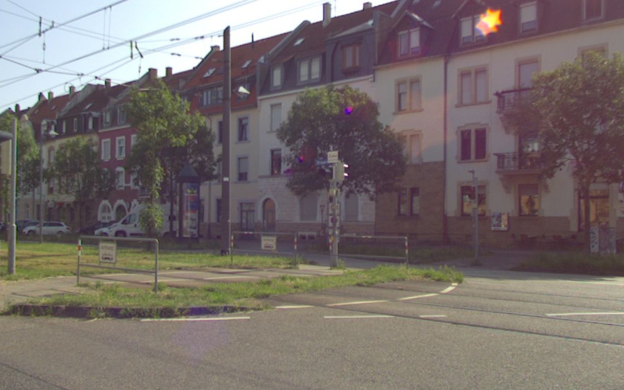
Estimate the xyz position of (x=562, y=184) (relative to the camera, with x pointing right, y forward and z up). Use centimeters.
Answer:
(1350, 3524, 55)

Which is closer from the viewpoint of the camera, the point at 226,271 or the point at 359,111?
the point at 226,271

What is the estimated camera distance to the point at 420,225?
4014 cm

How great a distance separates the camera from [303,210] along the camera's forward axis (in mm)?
46728

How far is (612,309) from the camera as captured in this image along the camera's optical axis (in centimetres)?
994

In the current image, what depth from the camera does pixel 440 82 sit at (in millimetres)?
39740

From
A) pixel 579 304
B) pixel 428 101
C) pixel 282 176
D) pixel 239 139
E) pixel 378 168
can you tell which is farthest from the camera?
pixel 239 139

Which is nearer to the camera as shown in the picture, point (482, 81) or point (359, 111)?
point (359, 111)

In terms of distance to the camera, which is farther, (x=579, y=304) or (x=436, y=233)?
(x=436, y=233)

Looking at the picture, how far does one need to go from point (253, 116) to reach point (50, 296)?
40477mm

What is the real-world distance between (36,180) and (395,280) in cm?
5615

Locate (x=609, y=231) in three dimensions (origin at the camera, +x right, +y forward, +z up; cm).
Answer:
(1269, 2808, -156)

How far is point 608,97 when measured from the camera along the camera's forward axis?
91.5 ft

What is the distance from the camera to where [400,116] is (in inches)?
1631

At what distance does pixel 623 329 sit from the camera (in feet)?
26.0

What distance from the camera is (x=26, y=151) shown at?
33009mm

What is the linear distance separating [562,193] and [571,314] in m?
28.0

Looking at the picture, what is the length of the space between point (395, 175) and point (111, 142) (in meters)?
39.2

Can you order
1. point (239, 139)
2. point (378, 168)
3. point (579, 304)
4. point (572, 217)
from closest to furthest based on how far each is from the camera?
point (579, 304) → point (378, 168) → point (572, 217) → point (239, 139)

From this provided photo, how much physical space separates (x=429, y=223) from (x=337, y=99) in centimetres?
1036

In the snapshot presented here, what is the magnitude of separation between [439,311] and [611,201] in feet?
109

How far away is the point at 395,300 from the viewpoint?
34.1 ft

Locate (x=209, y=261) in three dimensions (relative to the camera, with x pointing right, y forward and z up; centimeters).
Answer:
(-328, 1924, -207)
